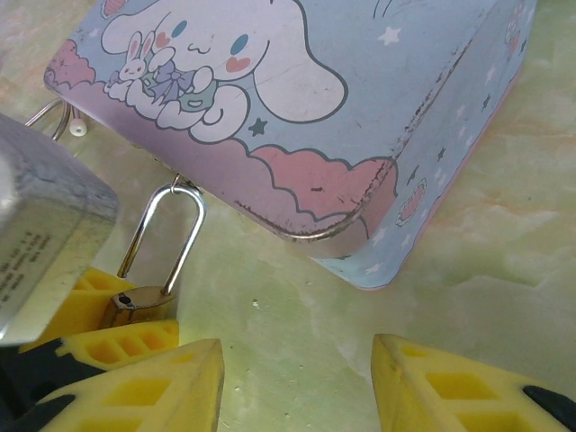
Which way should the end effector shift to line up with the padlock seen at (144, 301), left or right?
Left
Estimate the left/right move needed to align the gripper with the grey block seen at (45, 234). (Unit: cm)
Left by 5.1 centimetres
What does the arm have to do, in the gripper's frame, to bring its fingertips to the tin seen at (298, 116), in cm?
Right by 0.0 centimetres / up by 5.7 centimetres / forward by 2.7 centimetres
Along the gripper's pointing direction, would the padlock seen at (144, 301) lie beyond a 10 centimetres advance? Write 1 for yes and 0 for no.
0
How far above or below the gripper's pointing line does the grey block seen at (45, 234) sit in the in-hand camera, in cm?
Up by 3.9 centimetres
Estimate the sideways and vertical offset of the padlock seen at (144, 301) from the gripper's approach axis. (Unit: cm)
Left by 6.7 centimetres / down by 2.8 centimetres
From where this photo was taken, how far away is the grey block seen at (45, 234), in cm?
Approximately 7.0 centimetres
